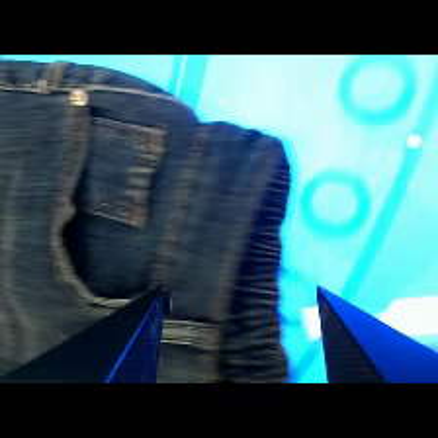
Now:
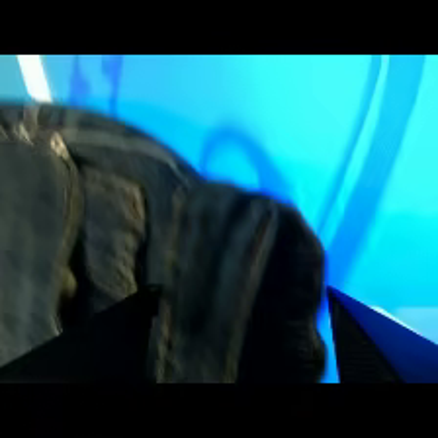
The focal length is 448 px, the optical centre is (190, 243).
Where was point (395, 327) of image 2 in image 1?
on the gripper
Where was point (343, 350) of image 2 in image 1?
on the gripper
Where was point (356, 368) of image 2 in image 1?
on the gripper
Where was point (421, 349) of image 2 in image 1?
on the gripper
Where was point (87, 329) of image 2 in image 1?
on the gripper
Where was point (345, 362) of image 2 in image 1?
on the gripper
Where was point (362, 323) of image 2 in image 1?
on the gripper
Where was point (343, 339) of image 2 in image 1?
on the gripper
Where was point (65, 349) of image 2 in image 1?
on the gripper
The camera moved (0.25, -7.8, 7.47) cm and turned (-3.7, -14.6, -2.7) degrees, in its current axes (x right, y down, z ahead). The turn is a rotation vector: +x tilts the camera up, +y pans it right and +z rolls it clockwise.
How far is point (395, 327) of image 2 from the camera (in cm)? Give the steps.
Match in image 1: it moves with the camera, so can't triangulate
Depth ≈ 12.6 cm
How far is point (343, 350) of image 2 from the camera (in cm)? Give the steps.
Match in image 1: it moves with the camera, so can't triangulate
Depth ≈ 14.4 cm
